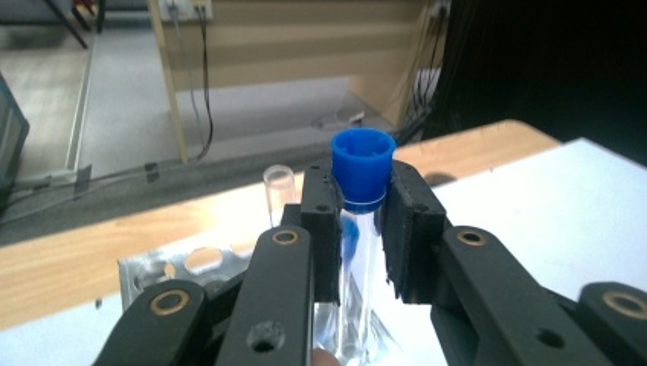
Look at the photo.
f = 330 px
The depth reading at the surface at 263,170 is 151 cm.
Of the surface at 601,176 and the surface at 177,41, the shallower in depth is the surface at 601,176.
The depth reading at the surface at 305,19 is 137 cm.
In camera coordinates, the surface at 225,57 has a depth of 133 cm.
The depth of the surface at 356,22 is 147 cm.
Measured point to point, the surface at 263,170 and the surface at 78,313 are 130 cm apart.
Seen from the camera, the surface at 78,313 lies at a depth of 22 cm.
